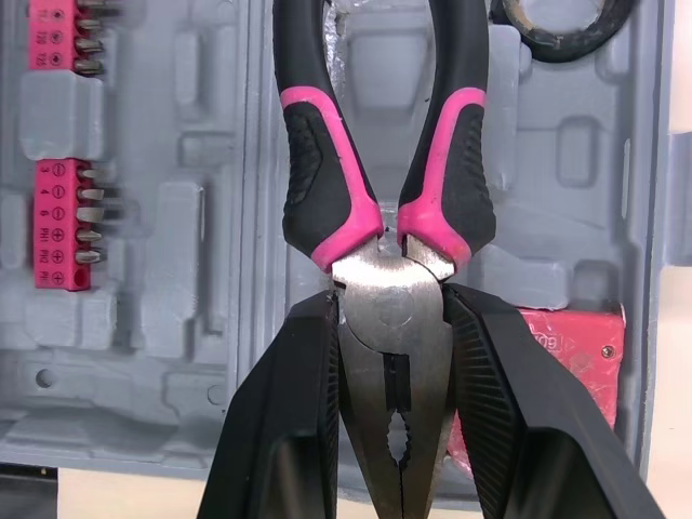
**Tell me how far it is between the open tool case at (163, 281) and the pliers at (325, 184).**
9 cm

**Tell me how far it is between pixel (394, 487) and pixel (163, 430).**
10 cm

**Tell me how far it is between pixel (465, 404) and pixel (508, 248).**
8 cm

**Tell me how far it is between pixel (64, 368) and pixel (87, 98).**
10 cm

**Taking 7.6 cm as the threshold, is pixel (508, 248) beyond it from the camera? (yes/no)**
Yes

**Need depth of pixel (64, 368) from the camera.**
16 cm

